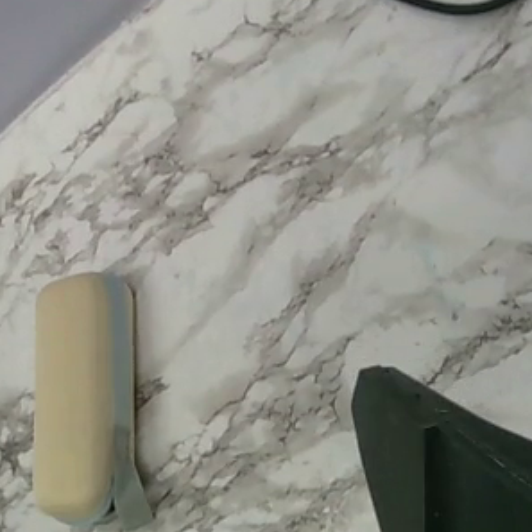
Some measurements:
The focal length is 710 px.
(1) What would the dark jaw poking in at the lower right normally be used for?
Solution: It is normally used for gripping and picking things up.
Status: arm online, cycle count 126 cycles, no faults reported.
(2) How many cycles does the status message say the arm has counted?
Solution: The status message reports 126 cycles.
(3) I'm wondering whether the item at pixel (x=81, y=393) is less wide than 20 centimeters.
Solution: Yes.
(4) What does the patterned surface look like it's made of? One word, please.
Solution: Marble
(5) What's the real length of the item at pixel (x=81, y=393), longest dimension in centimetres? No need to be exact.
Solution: 18
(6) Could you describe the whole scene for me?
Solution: A white surface with grey, marble-like veins fills most of the view. A pale yellow, rounded oblong object with a greyish side and a strap-like tab lies at the lower left, and a dark gripper part reaches in at the lower right. Part of a black curved object shows at the top, and a plain greyish area fills the upper left corner.
